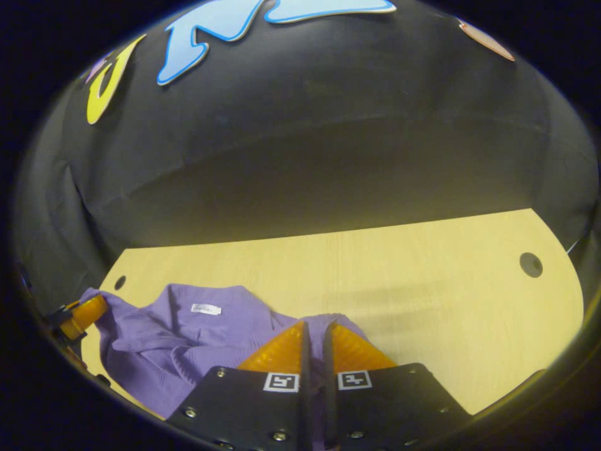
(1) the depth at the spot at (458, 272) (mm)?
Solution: 179 mm or so.
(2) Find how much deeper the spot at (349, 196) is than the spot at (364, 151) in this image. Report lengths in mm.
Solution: Roughly 46 mm.
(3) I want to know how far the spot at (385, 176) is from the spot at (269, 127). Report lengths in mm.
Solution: About 163 mm, straight-line.
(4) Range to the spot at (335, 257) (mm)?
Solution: The depth is 263 mm.
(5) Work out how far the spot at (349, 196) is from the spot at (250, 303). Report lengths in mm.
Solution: It's about 208 mm.
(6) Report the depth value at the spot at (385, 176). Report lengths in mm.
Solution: I'd estimate 238 mm.
